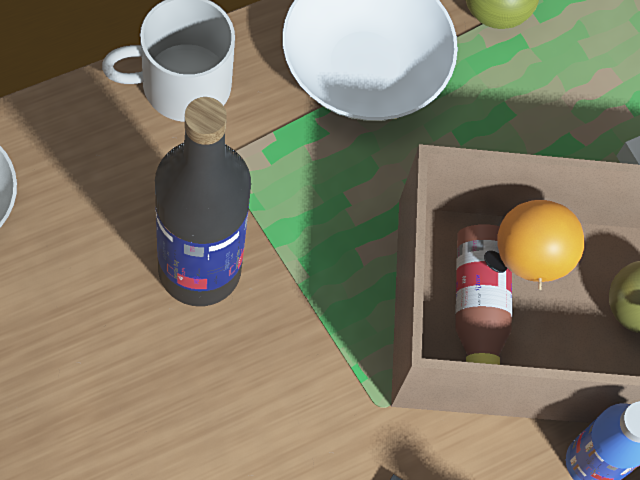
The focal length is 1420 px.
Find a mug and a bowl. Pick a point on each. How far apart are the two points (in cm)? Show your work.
Mug: pixel (180, 50), depth ≈ 136.7 cm
Bowl: pixel (370, 54), depth ≈ 138.2 cm
Difference across the image ≈ 18.4 cm
Depth difference = 138.2 - 136.7 = 1.5 cm
Straight-line distance = √(difference across the image² + depth difference²) = √(18.4² + 1.5²) = 18.5 cm
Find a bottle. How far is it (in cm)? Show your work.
Pixel: (481, 296)
Edges: (456, 294), (511, 294)
Size in the image = 511 - 456 = 55 px
Physical size ≈ 4.8 cm
Depth = focal length × physical size / size in the image = 1420 × 4.8 / 55 = 123.9 cm
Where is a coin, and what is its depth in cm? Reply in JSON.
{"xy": [494, 261], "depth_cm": 124.9}
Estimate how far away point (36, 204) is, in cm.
129.7
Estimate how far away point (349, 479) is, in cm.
122.7
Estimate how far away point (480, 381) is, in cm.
116.8
